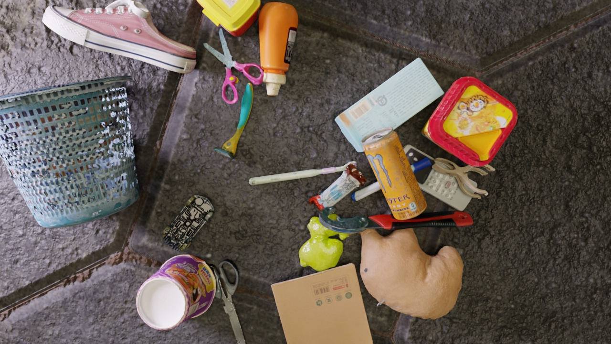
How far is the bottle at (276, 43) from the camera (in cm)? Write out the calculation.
Opposite edges: (277, 2), (277, 95)
Actual size across the line of sight ≈ 15.6 cm
Size in pixels = 95 − 2 = 93 px
Focal length ≈ 440 px
Distance from the camera = focal length × actual size / size in pixels = 440 × 15.6 / 93 = 73.8 cm
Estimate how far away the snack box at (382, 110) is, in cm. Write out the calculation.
Opposite edges: (345, 137), (432, 75)
Actual size across the line of sight ≈ 18.2 cm
Size in pixels = √((432 − 345)² + (137 − 75)²) = 107 px
Distance from the camera = focal length × actual size / size in pixels = 440 × 18.2 / 107 = 74.8 cm
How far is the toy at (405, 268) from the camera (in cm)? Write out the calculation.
Opposite edges: (360, 271), (463, 271)
Actual size across the line of sight ≈ 17.5 cm
Size in pixels = 463 − 360 = 103 px
Distance from the camera = focal length × actual size / size in pixels = 440 × 17.5 / 103 = 74.8 cm
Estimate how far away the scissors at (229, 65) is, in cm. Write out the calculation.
Opposite edges: (218, 31), (263, 77)
Actual size across the line of sight ≈ 10.9 cm
Size in pixels = √((263 − 218)² + (77 − 31)²) = 64 px
Distance from the camera = focal length × actual size / size in pixels = 440 × 10.9 / 64 = 74.9 cm
